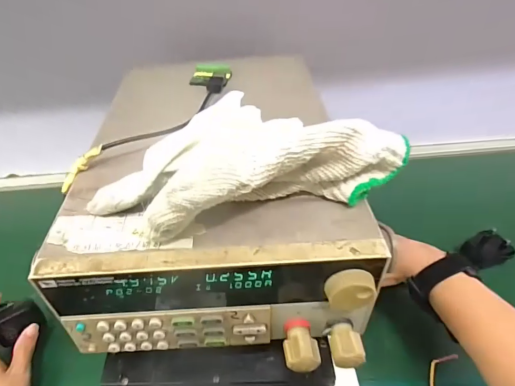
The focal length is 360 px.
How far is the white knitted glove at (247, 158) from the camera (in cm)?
22.8
